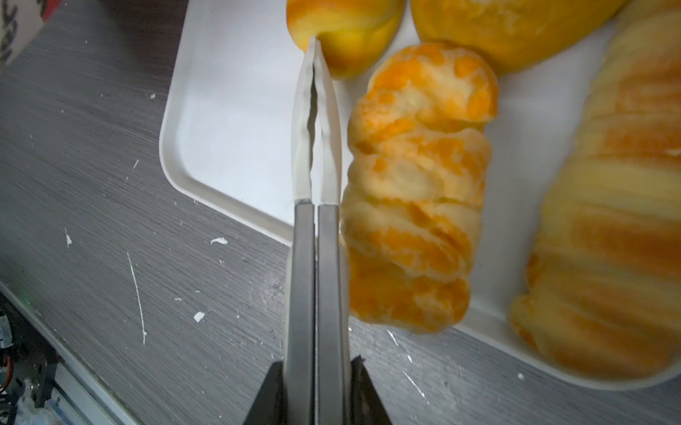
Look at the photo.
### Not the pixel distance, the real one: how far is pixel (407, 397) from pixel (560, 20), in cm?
Approximately 17.6 centimeters

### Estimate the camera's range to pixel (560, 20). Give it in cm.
Approximately 10.9 centimeters

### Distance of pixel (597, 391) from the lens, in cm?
Approximately 13.6 centimeters

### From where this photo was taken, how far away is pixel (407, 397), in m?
Approximately 0.161 meters

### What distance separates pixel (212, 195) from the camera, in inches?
Approximately 7.9 inches

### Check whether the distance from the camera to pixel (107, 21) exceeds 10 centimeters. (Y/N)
Y

